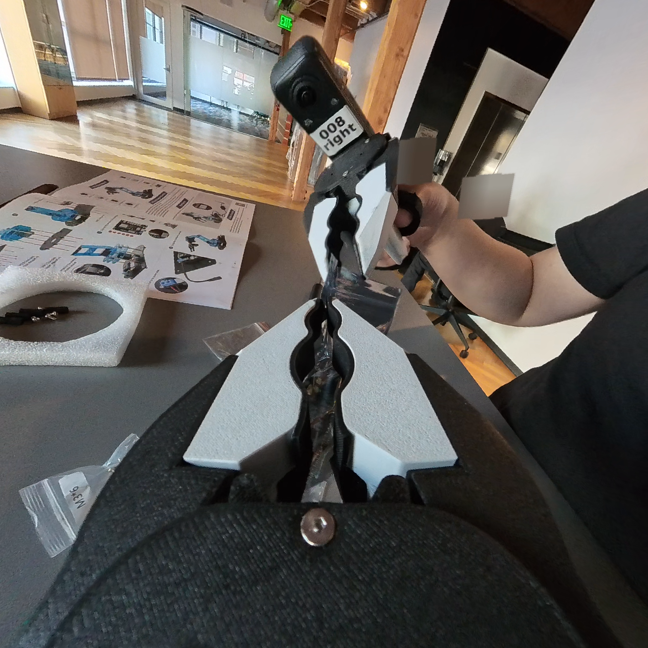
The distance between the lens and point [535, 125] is 2.39 m.
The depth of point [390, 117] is 4.62 m.
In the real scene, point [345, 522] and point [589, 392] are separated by 0.32 m, point to point.
